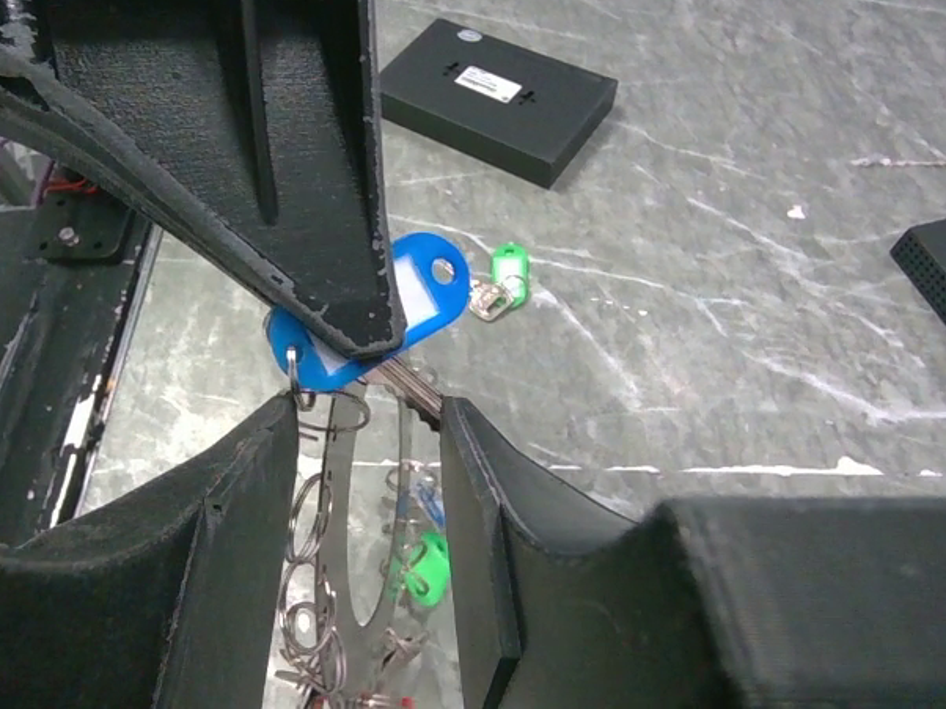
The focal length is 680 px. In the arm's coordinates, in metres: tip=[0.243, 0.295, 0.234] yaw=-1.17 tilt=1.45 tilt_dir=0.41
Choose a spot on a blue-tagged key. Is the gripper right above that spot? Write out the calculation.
Blue-tagged key: pixel (431, 272)
Going straight down, the gripper lands at: (414, 615)
Offset right in the image ≈ 0.014 m
Offset up in the image ≈ 0.026 m
Image right, in the arm's axes = (cos(yaw), sin(yaw)) = (cos(-1.17), sin(-1.17)) = (0.390, -0.921)
Image up, in the arm's axes = (-sin(yaw), cos(yaw)) = (0.921, 0.390)
Move = offset right × image right + offset up × image up = 0.014 × (0.390, -0.921) + 0.026 × (0.921, 0.390) = (0.029, -0.003) m
Target = tip + move = (0.243, 0.295) + (0.029, -0.003) = (0.272, 0.292) m
Length of the move = √(0.029² + (-0.003)²) = 0.029 m
Lined up (within 0.02 m)? 0.029 ≥ 0.02, so no
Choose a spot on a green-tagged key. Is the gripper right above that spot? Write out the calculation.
Green-tagged key: pixel (509, 264)
Going straight down, the gripper lands at: (414, 615)
Offset right in the image ≈ 0.064 m
Offset up in the image ≈ 0.212 m
Image right, in the arm's axes = (cos(yaw), sin(yaw)) = (cos(-1.17), sin(-1.17)) = (0.390, -0.921)
Image up, in the arm's axes = (-sin(yaw), cos(yaw)) = (0.921, 0.390)
Move = offset right × image right + offset up × image up = 0.064 × (0.390, -0.921) + 0.212 × (0.921, 0.390) = (0.220, 0.024) m
Target = tip + move = (0.243, 0.295) + (0.220, 0.024) = (0.463, 0.319) m
Length of the move = √(0.220² + 0.024²) = 0.221 m
Lined up (within 0.02 m)? 0.221 ≥ 0.02, so no
